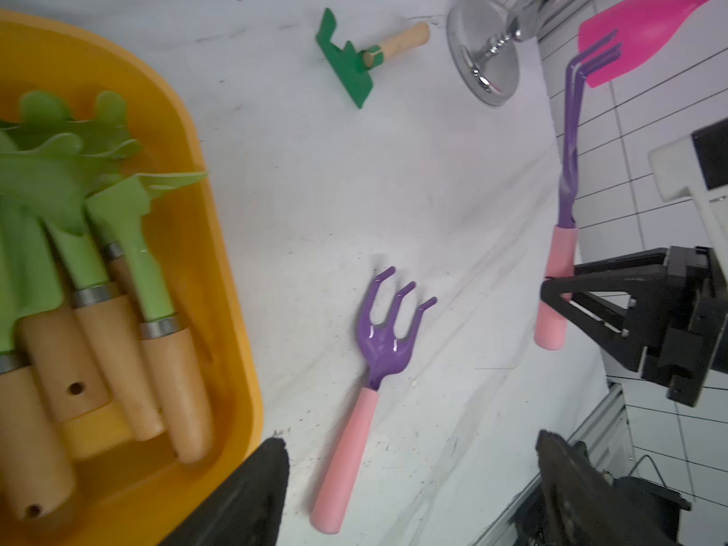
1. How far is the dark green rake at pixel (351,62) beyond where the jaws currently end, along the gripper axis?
0.296 meters
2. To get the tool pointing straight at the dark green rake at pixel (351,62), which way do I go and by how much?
left 0.052 meters and up 0.127 meters
